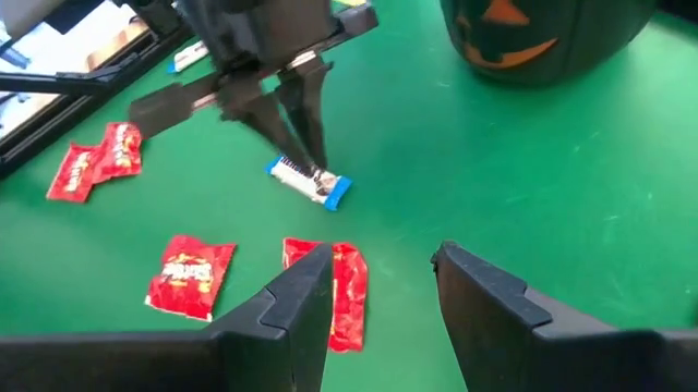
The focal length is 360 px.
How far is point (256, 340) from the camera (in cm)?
5.0
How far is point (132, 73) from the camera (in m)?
0.525
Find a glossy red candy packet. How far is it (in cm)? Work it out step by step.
Position in the image: (182, 292)
Edge pixels: (177, 313), (200, 241)
Size in pixels = √((200 − 177)² + (313 − 241)²) = 76 px
True size ≈ 6.7 cm
Distance = focal length × true size / size in pixels = 360 × 6.7 / 76 = 31.7 cm
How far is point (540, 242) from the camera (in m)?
0.243
